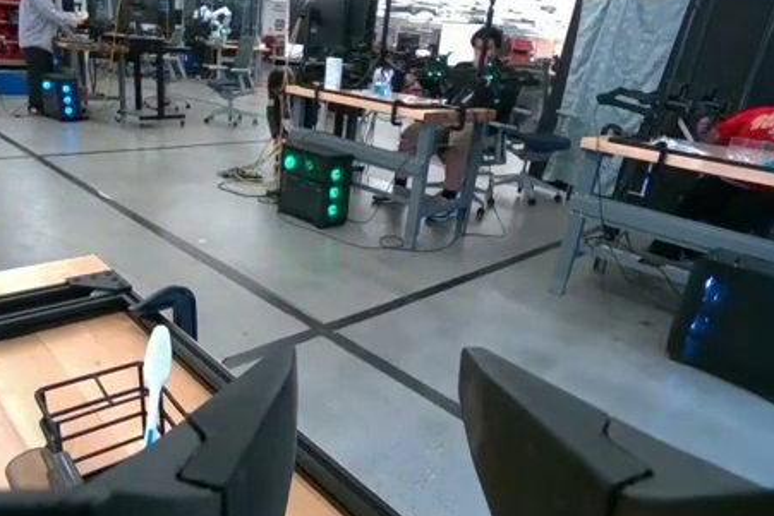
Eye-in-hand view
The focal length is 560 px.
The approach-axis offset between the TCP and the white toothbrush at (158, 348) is 16.9 centimeters.
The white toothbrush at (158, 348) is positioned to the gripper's left.
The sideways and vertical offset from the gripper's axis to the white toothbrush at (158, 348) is 10.5 centimeters to the left and 8.5 centimeters down.
